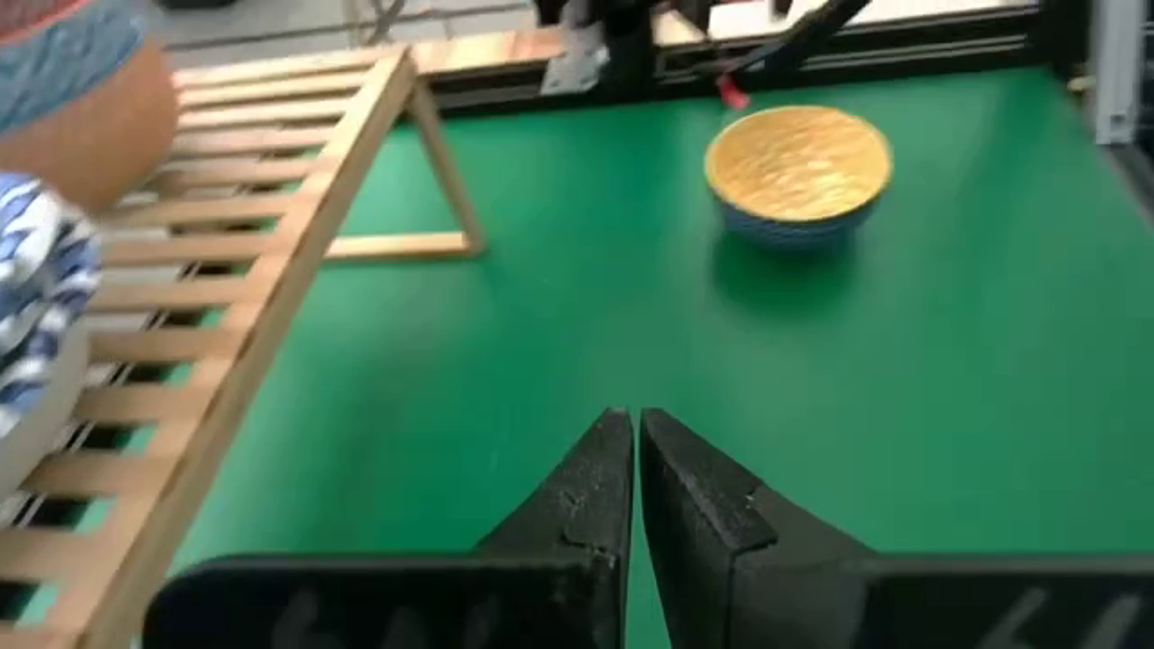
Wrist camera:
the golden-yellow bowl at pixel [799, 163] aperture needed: 11.7 cm
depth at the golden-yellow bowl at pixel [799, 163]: 44.2 cm
